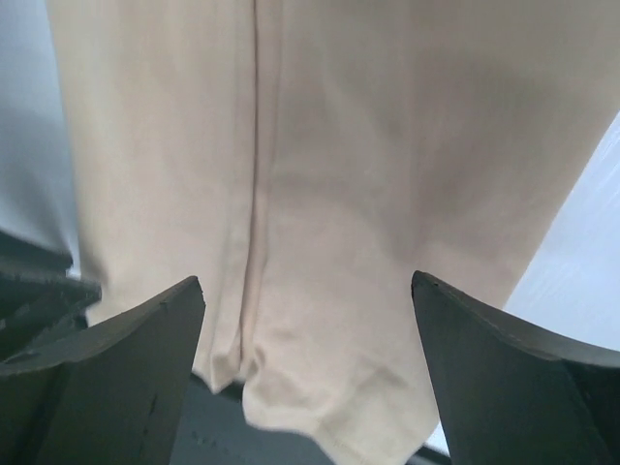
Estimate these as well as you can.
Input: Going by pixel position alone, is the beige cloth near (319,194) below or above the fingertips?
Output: above
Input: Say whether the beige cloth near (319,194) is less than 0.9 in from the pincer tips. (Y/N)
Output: N
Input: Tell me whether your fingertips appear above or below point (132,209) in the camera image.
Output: below
